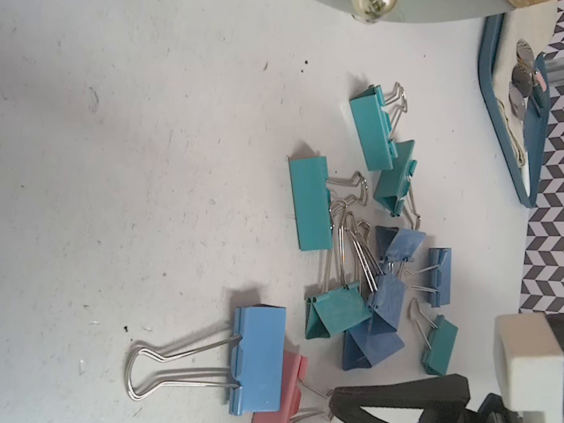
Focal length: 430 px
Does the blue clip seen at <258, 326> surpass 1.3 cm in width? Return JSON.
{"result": true}
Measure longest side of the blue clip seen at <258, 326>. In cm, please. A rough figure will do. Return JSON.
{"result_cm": 5}
